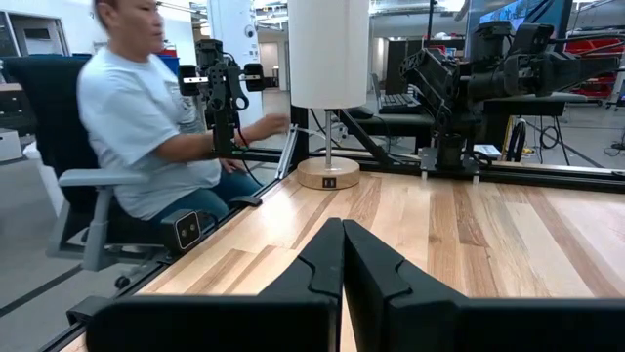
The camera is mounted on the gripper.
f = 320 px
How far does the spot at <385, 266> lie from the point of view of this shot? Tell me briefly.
Approximately 71 millimeters.
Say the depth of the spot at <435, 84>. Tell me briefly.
Its depth is about 748 millimeters.
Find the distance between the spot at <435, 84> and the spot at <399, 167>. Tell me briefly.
Best guess: 214 millimeters.
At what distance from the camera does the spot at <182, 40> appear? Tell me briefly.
Around 5324 millimeters.
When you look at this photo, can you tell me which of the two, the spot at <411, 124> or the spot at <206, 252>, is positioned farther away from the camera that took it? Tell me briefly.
I'd go with the spot at <411, 124>.
